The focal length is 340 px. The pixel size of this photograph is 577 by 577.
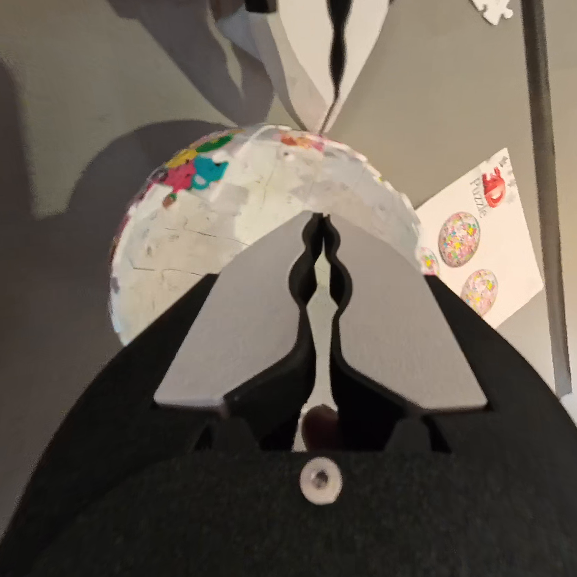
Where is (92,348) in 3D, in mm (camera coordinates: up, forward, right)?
(-31, 215, -109)

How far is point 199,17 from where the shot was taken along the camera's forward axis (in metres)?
0.168

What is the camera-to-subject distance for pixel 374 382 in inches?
2.70

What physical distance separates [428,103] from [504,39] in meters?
0.081

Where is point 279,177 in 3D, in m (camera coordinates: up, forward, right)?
(0.039, 0.114, -0.002)

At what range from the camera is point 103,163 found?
183mm

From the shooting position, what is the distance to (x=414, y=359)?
7.2 cm

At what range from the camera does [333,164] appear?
4.82 inches

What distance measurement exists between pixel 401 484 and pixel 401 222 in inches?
4.45

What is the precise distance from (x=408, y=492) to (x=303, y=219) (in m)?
0.086

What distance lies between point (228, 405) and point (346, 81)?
128 mm

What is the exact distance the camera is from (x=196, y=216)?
106 millimetres

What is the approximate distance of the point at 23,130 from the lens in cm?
17.0

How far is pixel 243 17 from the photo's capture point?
0.121 metres

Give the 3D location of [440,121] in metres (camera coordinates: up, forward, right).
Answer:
(0.122, 0.222, 0.111)

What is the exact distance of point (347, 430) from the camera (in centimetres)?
26.1
